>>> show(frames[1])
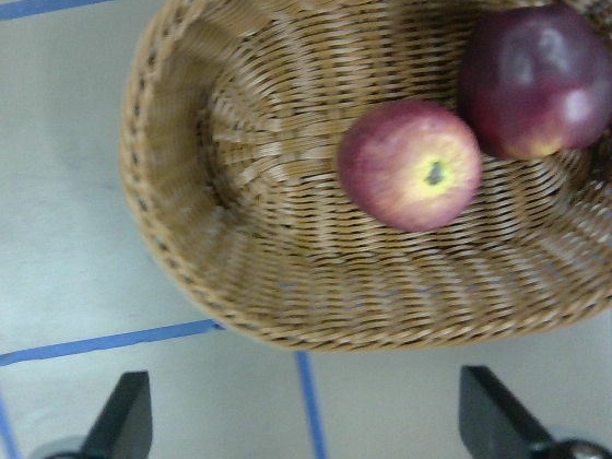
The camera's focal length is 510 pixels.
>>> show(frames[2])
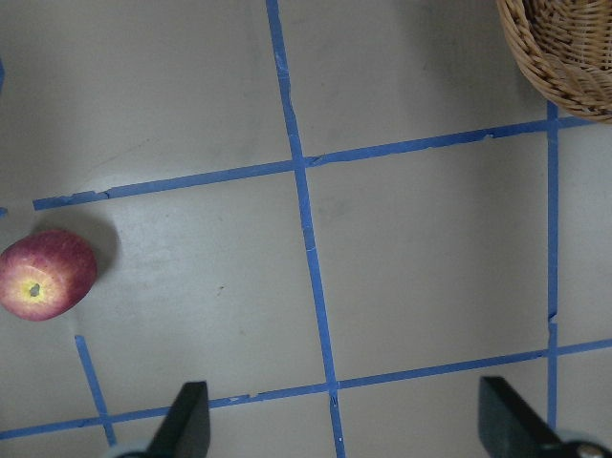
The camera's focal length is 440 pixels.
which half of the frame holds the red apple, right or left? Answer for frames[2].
Left

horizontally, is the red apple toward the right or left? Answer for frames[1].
Right

